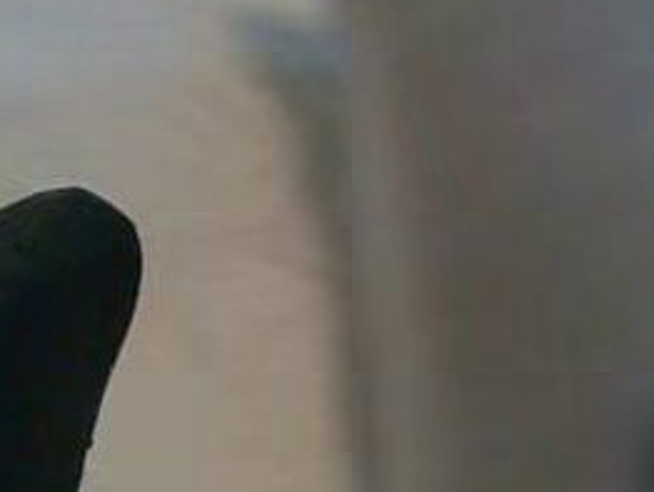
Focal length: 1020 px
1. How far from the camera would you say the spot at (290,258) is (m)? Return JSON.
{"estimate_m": 0.356}
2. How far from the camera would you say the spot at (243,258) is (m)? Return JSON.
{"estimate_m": 0.354}
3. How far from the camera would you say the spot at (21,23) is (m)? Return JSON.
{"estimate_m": 0.431}
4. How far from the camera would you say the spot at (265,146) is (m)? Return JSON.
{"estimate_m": 0.393}
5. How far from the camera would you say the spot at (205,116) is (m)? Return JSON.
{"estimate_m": 0.402}
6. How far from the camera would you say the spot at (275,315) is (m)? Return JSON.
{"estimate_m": 0.338}
